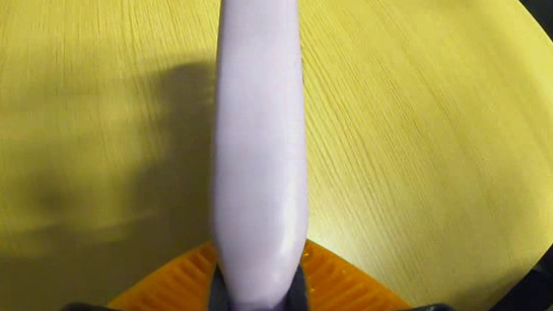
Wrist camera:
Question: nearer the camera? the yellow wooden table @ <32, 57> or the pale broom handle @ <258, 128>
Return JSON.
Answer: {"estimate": "pale broom handle"}

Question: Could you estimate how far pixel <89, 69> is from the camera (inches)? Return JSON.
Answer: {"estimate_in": 7}

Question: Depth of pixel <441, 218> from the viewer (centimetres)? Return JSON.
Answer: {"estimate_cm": 22}

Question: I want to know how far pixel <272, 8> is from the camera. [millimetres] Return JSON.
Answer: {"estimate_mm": 120}

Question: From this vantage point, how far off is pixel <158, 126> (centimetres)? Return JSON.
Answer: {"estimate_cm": 19}

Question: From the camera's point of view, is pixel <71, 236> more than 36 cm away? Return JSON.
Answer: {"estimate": false}

